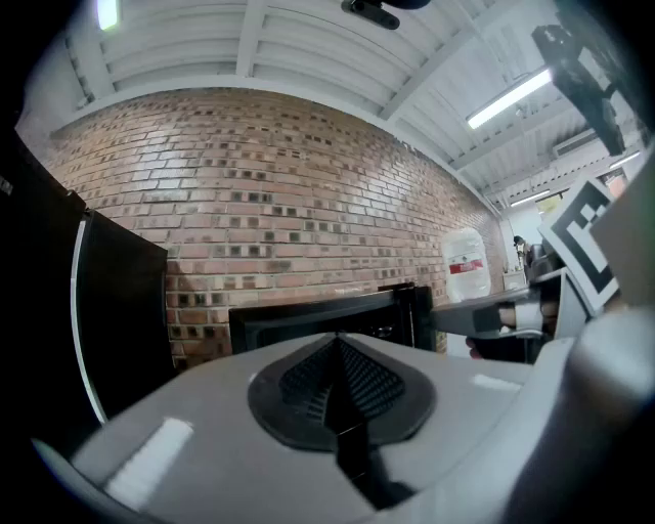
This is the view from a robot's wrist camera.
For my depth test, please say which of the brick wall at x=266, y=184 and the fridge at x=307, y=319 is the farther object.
the brick wall
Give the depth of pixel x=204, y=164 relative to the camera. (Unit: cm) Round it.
54 cm
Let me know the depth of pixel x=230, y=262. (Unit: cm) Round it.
54 cm
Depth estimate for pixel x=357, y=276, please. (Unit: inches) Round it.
30 in
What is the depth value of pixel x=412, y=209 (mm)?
1087 mm
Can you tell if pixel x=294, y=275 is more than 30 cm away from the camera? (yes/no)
yes
